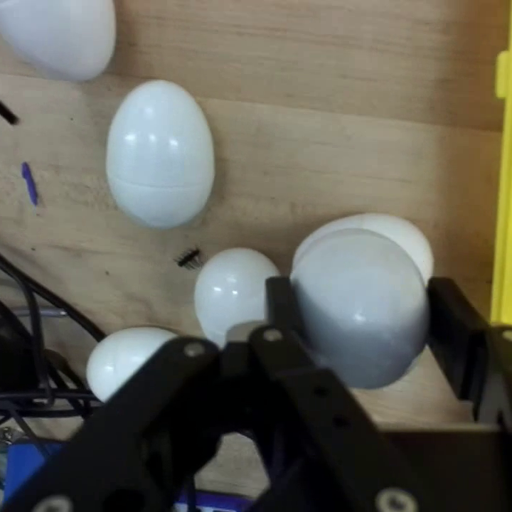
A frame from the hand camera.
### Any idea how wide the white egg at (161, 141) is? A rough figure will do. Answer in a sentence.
The white egg at (161, 141) is approximately 43 mm in width.

